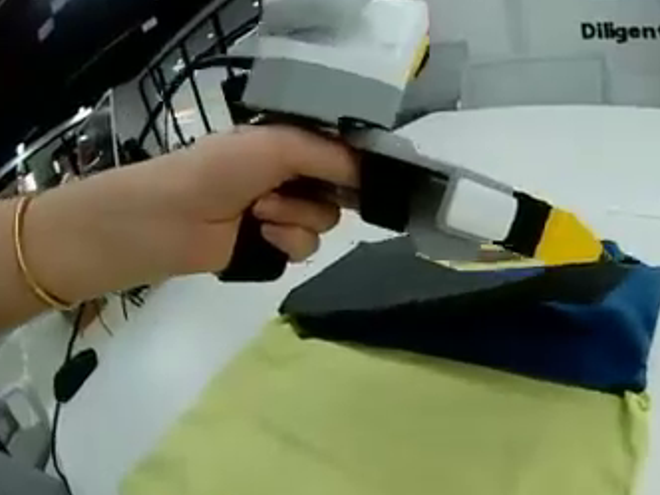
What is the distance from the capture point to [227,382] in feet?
1.214

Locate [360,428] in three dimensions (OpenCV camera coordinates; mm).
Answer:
(16, 119, 262)

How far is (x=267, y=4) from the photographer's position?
156 millimetres

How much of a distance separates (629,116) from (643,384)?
767 millimetres

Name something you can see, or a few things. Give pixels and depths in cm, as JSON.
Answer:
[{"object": "garment", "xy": [470, 329], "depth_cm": 29.5}]

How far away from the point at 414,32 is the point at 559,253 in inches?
4.69

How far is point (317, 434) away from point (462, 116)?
0.978 meters

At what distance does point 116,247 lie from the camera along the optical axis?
168mm

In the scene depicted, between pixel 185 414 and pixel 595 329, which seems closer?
pixel 595 329

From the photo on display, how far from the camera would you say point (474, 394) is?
0.248 metres

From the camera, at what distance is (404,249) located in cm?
45.4

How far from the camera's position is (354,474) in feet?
0.760

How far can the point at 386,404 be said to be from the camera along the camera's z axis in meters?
0.271

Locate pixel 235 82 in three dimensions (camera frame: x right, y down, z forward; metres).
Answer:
(-0.749, -1.182, 2.834)

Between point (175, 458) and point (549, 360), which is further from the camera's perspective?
point (175, 458)

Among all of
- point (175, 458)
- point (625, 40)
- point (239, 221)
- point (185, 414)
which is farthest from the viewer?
point (625, 40)

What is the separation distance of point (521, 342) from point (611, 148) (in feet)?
1.611

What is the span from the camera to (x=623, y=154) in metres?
0.521
